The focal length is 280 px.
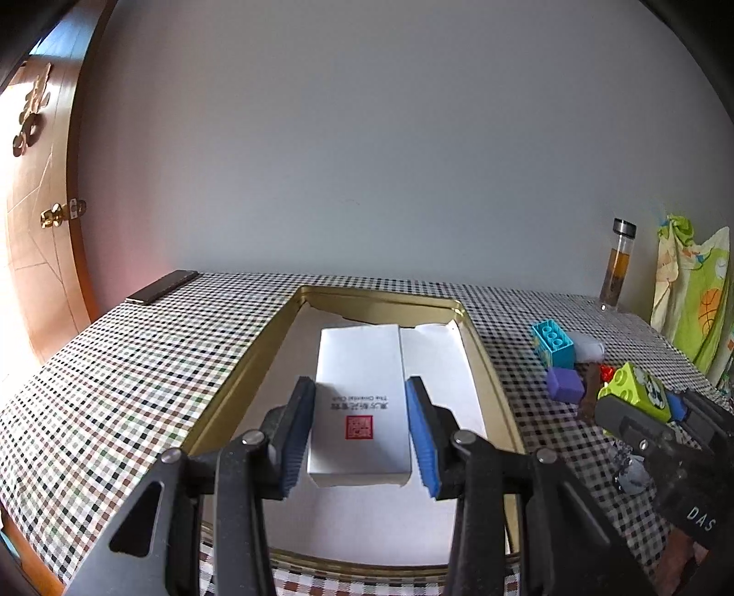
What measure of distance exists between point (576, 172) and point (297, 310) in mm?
620

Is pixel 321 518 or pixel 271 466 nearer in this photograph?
pixel 271 466

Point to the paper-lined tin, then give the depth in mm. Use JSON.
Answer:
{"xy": [457, 366], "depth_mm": 273}

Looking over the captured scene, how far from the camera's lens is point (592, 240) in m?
0.464

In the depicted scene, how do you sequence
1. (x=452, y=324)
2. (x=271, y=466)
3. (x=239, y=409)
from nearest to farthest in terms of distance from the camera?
(x=271, y=466)
(x=239, y=409)
(x=452, y=324)

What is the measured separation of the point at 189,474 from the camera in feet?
0.204

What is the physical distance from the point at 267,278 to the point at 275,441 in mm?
466

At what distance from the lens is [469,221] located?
48.2 centimetres

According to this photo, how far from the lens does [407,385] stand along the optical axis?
0.376 feet

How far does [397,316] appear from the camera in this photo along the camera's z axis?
13.27 inches

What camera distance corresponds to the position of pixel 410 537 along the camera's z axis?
121 millimetres

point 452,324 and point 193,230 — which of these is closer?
point 452,324

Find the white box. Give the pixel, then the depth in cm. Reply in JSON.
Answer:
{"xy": [359, 404], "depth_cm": 11.1}

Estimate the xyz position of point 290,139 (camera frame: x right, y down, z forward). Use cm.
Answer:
(-12.7, -32.3, 43.7)

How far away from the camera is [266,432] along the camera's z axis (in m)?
0.081

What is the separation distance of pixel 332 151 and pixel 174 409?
1.527 ft

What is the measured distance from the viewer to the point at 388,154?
0.441 metres

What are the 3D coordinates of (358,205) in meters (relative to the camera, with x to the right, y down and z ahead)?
(-0.001, -0.198, 0.487)

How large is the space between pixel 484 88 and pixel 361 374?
56.3cm
